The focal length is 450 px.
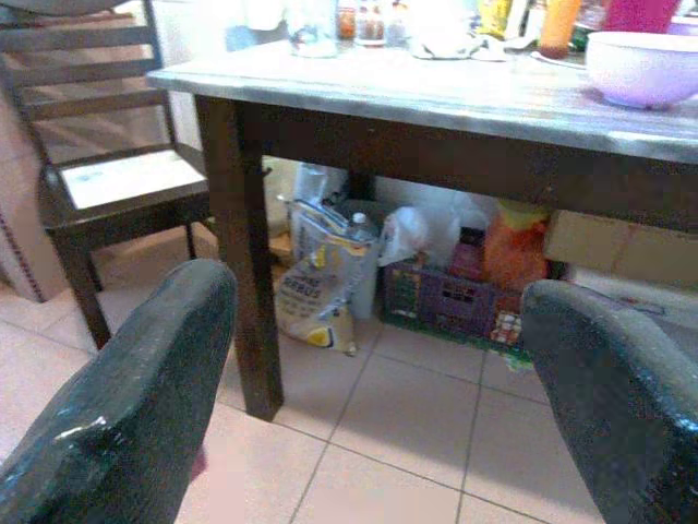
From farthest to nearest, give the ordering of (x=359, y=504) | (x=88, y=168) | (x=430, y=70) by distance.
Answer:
1. (x=88, y=168)
2. (x=359, y=504)
3. (x=430, y=70)

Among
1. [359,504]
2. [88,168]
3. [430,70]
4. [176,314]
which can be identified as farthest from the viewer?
[88,168]

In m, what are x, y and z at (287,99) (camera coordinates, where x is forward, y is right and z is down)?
(0.500, -0.075, -0.178)

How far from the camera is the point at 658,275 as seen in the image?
35.83 inches

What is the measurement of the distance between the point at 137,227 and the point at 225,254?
249mm

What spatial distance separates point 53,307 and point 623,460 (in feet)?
4.50

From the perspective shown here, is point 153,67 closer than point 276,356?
No

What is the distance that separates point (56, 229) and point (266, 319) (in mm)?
405

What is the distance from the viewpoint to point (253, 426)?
0.93m

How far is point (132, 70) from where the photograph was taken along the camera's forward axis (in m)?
1.06

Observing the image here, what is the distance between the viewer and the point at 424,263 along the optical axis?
1.13 m

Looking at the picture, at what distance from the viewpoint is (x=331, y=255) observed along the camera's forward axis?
38.37 inches

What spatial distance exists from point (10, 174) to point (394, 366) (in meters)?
0.99

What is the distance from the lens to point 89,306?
0.87 metres

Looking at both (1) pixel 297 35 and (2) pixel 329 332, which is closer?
(1) pixel 297 35

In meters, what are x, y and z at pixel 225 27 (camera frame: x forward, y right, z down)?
(1.116, -0.323, -0.577)

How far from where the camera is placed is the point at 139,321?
0.234 ft

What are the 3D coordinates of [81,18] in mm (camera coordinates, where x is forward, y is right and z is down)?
(1016, -623, -547)

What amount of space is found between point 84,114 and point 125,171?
19.8 cm

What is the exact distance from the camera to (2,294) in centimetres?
119.8

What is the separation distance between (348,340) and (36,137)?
0.84 meters

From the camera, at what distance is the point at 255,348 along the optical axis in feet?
2.68

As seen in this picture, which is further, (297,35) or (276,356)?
(276,356)
